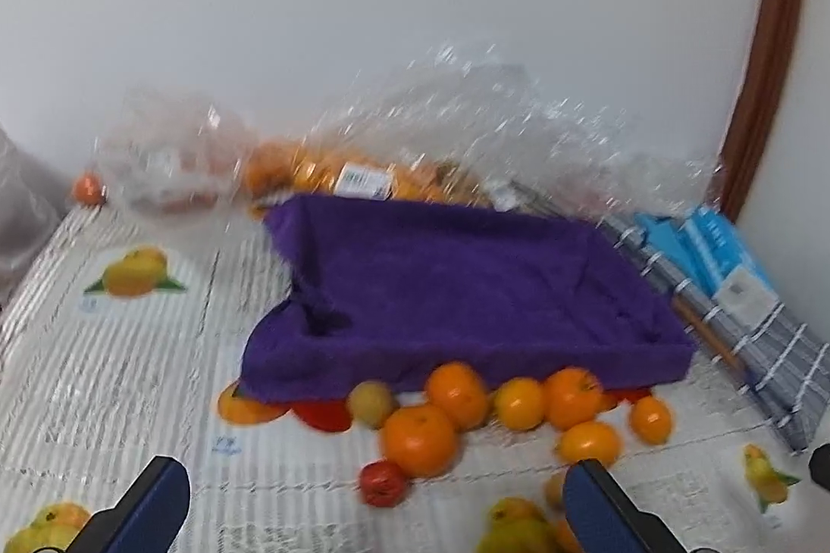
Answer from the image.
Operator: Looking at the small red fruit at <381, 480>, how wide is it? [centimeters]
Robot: around 2.6 centimeters
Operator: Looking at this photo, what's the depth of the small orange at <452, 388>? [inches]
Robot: around 10.4 inches
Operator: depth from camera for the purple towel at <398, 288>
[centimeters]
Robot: around 37.5 centimeters
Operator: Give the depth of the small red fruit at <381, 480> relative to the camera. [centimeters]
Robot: around 22.7 centimeters
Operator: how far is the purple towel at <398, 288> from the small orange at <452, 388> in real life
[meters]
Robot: around 0.133 meters
